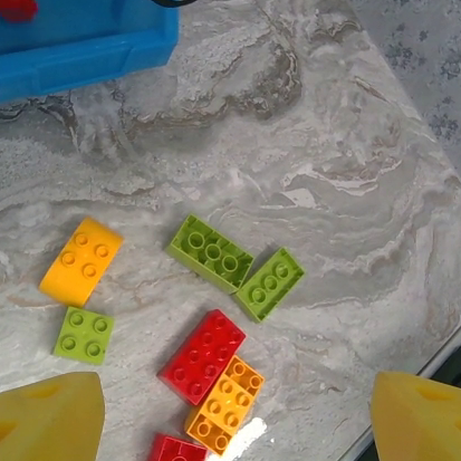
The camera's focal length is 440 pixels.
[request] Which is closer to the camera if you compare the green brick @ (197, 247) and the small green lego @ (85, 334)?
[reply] small green lego
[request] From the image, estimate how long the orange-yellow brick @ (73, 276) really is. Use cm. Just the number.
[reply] 5.9
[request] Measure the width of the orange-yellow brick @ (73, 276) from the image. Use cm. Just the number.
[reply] 3.1
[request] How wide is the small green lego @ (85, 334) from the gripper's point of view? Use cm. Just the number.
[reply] 3.1
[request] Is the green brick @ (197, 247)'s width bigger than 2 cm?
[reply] yes
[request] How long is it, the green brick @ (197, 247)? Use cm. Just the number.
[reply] 6.2
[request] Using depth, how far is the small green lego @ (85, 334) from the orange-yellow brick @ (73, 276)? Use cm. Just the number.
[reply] 3.9
